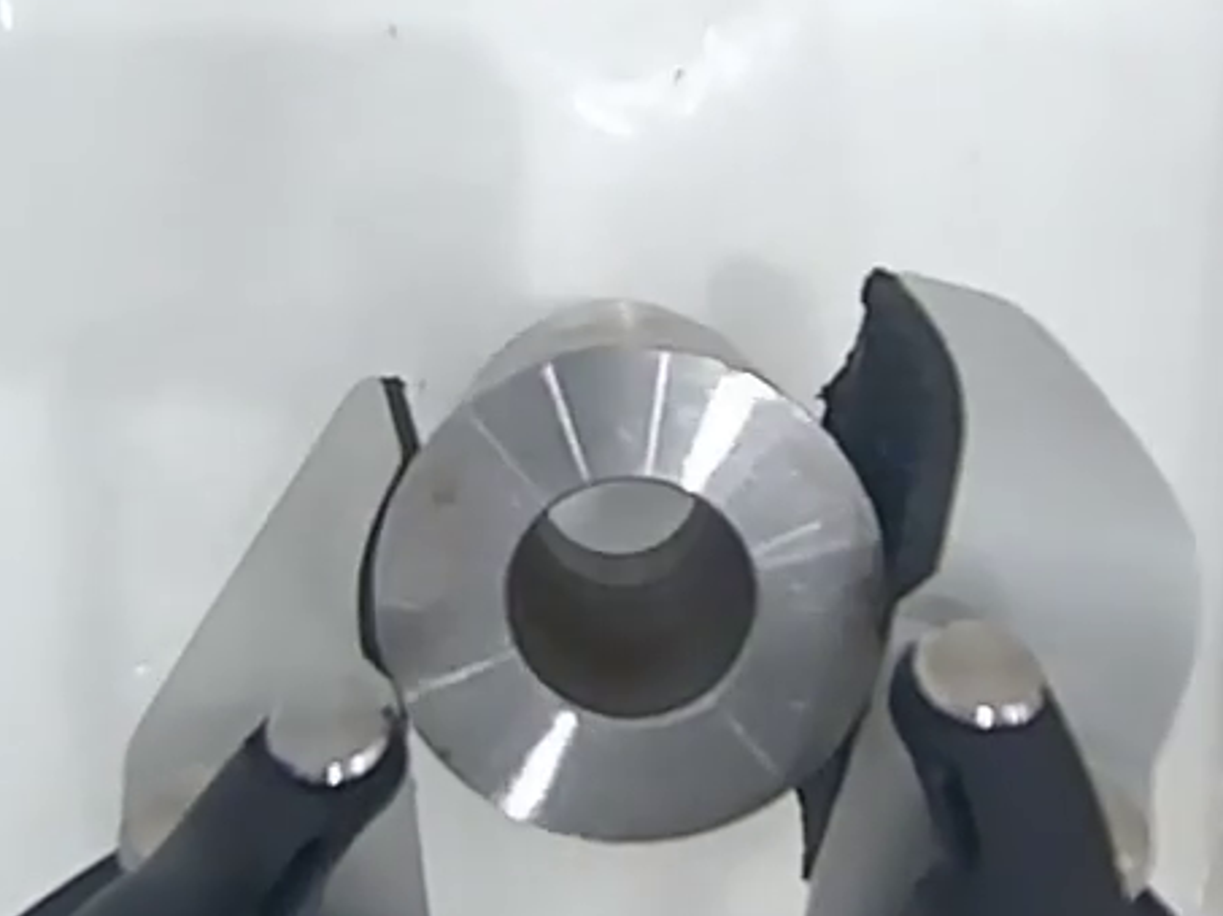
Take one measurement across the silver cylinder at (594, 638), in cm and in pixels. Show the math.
Physical span ≈ 3.9 cm
Opposite edges: (477, 788), (786, 396)
Span in the image = sqrt((786 - 477)^2 + (788 - 396)^2) = 499 px
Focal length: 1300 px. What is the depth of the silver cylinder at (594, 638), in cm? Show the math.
Depth = focal length * physical span / span in the image = 1300 * 3.9 / 499 = 10.2 cm
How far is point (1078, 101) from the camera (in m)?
0.143
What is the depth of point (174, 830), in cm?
8.3
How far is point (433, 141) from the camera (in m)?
0.142
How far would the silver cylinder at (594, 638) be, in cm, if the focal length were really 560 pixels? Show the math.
Depth = focal length * physical span / span in the image = 560 * 3.9 / 499 = 4.4 cm
